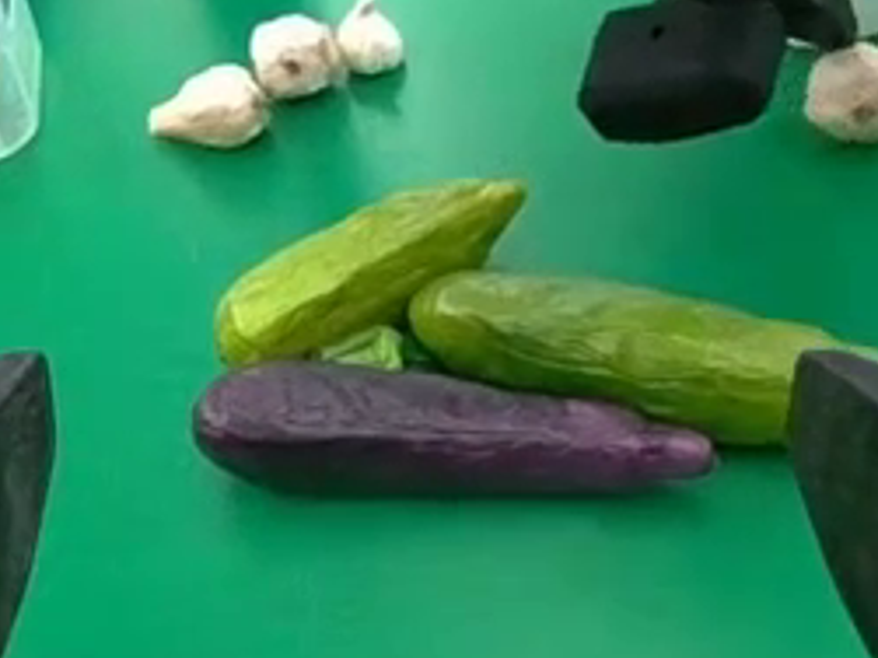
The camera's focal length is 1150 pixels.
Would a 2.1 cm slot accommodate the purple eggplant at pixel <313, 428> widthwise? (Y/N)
N.

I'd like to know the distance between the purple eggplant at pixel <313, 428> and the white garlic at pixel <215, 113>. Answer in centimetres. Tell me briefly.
Looks like 23.4 cm.

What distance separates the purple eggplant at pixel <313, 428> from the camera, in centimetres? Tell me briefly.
37.7 cm.

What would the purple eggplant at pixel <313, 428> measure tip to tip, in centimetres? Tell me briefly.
Best guess, 16.8 cm.

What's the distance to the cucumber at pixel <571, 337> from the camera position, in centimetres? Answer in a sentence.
The camera is 38.6 cm from the cucumber at pixel <571, 337>.

